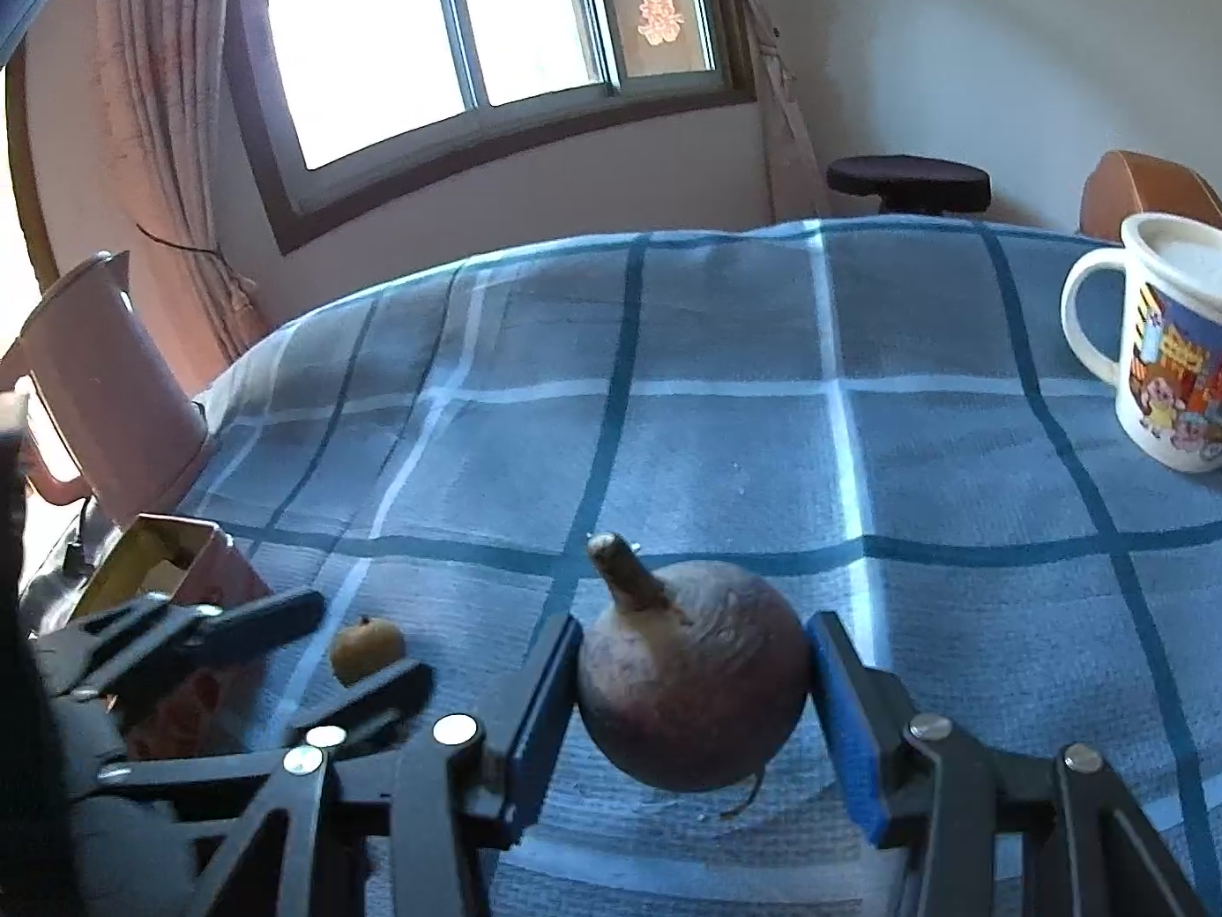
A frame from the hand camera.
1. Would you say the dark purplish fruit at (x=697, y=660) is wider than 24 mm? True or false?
True
